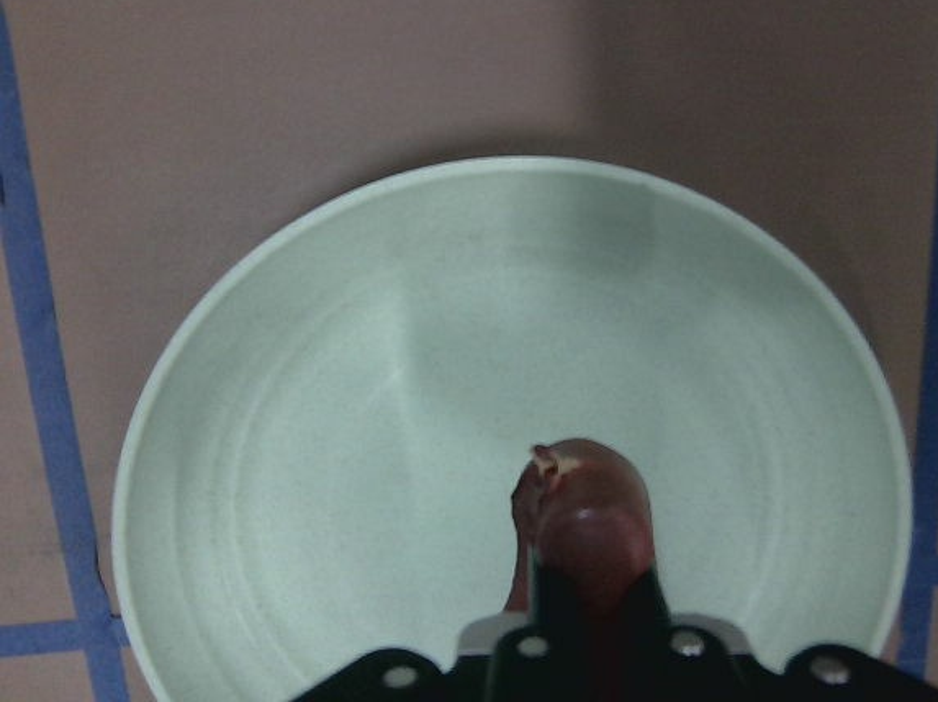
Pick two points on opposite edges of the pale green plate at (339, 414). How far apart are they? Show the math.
Real span: about 18.4 cm
Edge pixels: (124, 447), (890, 394)
Span in the image = sqrt((890 - 124)^2 + (447 - 394)^2) = 768 px
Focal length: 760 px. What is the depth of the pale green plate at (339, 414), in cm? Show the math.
Distance from the camera = focal length * real span / span in the image = 760 * 18.4 / 768 = 18.2 cm
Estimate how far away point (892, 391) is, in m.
0.21
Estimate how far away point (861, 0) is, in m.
0.19
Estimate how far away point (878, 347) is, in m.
0.21
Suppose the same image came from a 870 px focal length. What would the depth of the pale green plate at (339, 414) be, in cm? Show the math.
Distance from the camera = focal length * real span / span in the image = 870 * 18.4 / 768 = 20.8 cm
